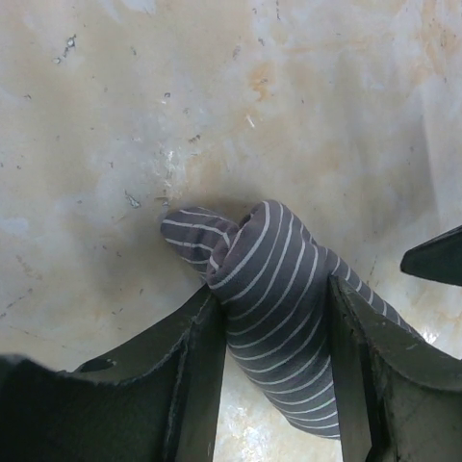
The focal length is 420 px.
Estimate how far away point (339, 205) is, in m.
0.205
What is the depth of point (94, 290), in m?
0.142
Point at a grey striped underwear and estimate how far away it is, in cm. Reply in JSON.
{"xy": [265, 267], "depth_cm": 12.7}
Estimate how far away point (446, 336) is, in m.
0.276
